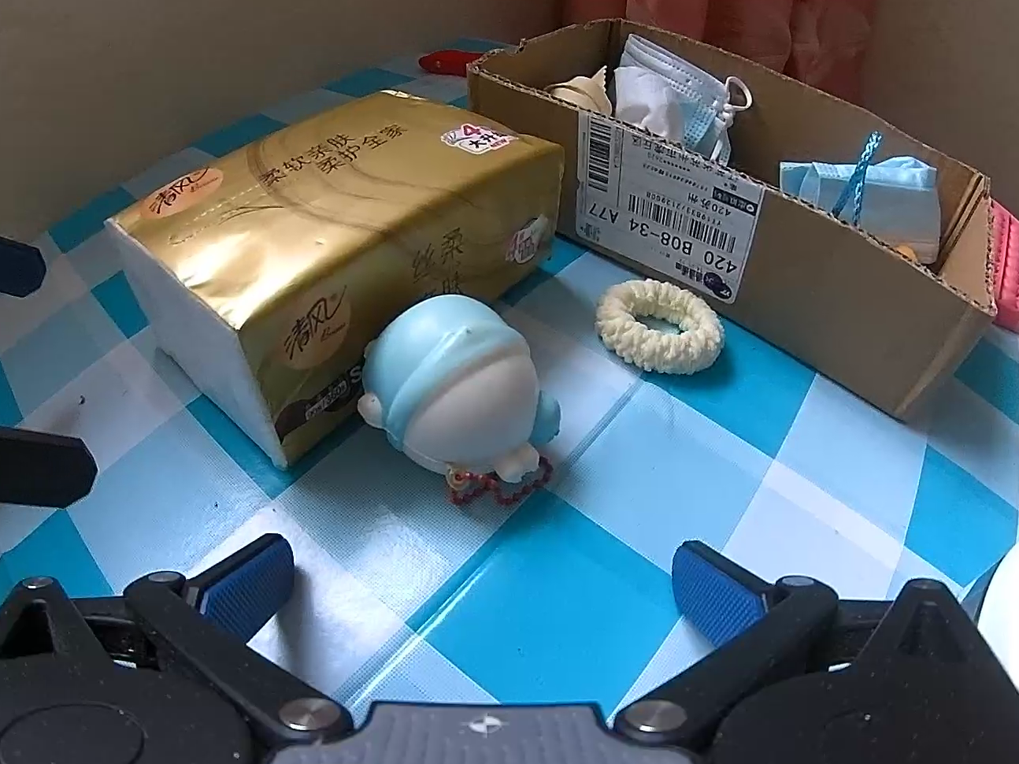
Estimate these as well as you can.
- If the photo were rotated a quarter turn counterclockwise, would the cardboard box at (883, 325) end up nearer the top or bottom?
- top
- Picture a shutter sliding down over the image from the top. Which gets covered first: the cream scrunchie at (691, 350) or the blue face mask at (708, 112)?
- the blue face mask
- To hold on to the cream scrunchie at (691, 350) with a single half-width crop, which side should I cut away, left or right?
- left
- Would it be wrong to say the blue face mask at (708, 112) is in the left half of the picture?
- yes
